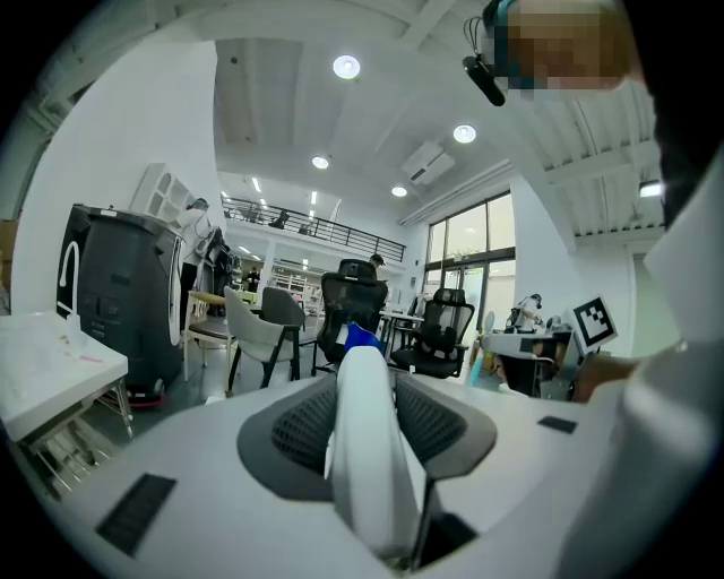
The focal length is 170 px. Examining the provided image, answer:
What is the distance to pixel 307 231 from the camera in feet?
18.87

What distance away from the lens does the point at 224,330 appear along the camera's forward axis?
1098 millimetres

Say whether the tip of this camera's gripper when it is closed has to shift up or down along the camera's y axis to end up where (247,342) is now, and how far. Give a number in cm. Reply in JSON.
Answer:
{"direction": "down", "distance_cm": 23.3}

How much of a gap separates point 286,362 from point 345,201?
6052 mm

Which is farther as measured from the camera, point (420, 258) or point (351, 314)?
point (420, 258)

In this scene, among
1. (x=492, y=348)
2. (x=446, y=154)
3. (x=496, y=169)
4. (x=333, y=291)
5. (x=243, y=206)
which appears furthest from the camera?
(x=243, y=206)

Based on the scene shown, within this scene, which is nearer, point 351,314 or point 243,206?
point 351,314

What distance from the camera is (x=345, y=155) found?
188.47 inches

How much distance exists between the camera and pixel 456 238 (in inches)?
193.65

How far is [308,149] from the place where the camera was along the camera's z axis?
15.209 ft

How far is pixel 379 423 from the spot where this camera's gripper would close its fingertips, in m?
0.05

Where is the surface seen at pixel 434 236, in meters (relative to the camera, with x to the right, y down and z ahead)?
(2.654, -1.920, 5.784)

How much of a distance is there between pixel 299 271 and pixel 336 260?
136.1 centimetres

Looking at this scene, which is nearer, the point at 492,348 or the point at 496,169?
the point at 492,348

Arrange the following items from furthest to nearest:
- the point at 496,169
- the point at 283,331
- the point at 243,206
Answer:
1. the point at 243,206
2. the point at 496,169
3. the point at 283,331

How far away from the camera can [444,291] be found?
1.70 m

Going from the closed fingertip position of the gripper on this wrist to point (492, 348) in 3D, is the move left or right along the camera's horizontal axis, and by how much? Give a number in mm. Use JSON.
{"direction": "right", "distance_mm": 169}

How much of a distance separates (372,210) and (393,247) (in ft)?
5.40

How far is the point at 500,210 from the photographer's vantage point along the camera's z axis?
11.786ft

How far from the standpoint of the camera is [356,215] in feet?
20.48

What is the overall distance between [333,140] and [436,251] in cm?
501.4

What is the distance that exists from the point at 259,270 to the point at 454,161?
697.8 centimetres

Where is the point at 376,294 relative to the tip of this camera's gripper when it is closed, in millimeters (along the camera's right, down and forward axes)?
(95, -17, 1123)

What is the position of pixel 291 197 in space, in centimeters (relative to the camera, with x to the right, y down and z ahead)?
(-264.3, -346.3, 567.3)

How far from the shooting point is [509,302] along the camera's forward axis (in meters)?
3.15

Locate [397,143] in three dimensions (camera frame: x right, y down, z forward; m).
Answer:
(1.032, -4.249, 3.988)

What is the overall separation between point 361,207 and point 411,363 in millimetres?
6268
